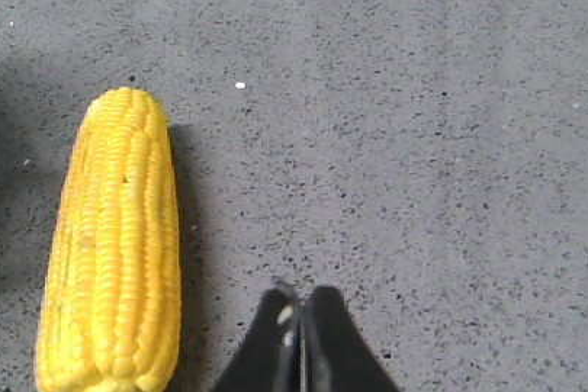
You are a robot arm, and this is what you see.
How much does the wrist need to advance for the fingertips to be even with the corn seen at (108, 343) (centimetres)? 10.4 centimeters ahead.
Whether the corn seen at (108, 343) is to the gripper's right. No.
